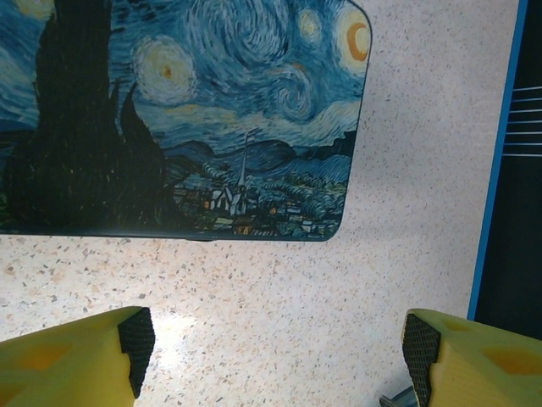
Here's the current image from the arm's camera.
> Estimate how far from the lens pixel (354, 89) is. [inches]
~7.1 in
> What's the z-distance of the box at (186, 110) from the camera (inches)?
~4.9 in
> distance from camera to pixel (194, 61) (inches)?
~4.8 in
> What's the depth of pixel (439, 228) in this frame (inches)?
~17.3 in
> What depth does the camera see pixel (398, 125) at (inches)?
~13.6 in
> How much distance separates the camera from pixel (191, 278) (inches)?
~8.6 in
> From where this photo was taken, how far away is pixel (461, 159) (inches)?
~17.9 in
